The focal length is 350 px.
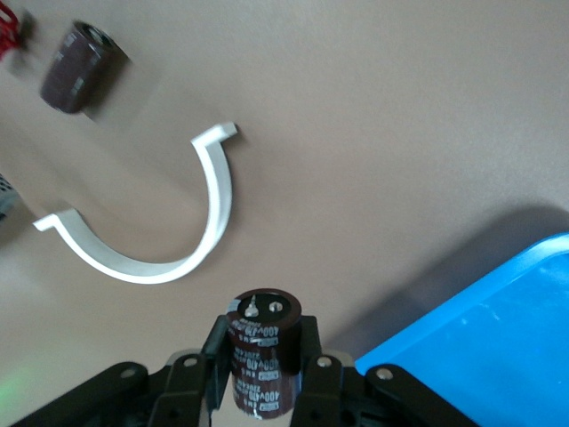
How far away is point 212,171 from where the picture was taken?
0.24m

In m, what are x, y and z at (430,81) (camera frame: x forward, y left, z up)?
(0.220, -0.092, 0.087)

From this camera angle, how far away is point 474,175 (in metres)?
0.23

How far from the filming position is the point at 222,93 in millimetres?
250

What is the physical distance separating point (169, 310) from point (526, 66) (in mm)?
336

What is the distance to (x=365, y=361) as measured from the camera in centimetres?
26.2

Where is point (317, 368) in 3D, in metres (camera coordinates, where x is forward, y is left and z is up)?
(0.114, -0.010, -0.050)

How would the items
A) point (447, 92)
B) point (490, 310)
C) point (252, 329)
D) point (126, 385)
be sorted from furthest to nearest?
point (490, 310)
point (447, 92)
point (252, 329)
point (126, 385)

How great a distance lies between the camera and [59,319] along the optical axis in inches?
14.24

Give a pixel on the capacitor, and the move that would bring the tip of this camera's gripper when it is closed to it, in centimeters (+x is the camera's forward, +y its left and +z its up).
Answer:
[262,349], offset (-3.8, -0.1, 1.4)

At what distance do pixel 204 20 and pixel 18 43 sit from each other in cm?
15.8

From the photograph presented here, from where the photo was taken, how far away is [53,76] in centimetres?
24.6

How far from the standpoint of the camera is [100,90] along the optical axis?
27.0 centimetres

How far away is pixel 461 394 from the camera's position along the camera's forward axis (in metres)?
0.29

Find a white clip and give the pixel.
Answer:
(151, 272)

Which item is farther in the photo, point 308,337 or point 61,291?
point 61,291

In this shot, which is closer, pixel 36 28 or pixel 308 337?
pixel 308 337

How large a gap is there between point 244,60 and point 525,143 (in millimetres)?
195

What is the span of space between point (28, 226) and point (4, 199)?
0.103ft
